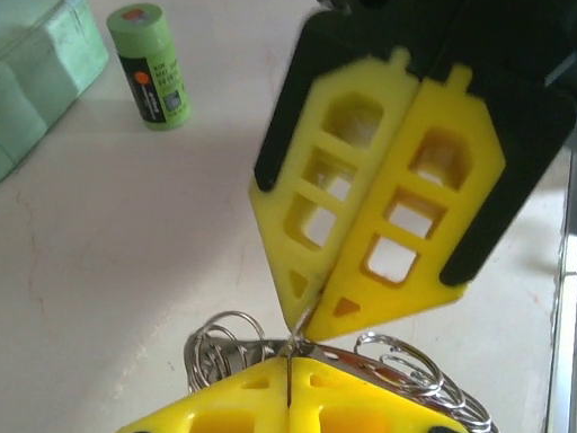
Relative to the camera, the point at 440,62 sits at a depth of 0.077 m.
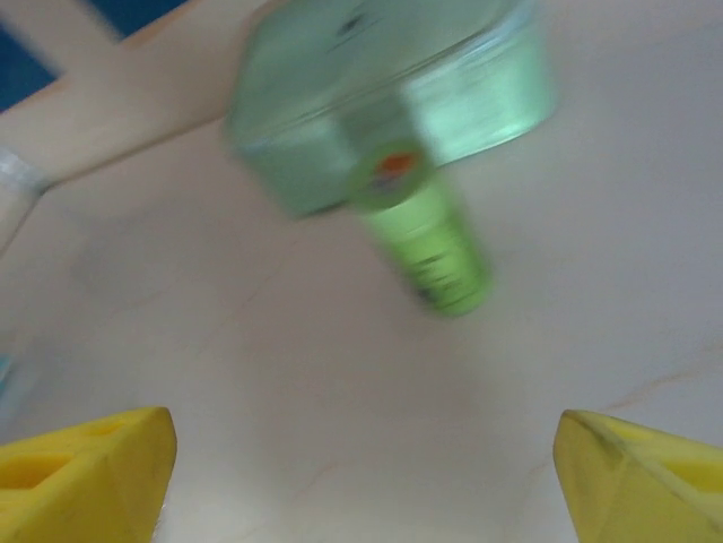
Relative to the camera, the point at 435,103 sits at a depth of 0.305 m.
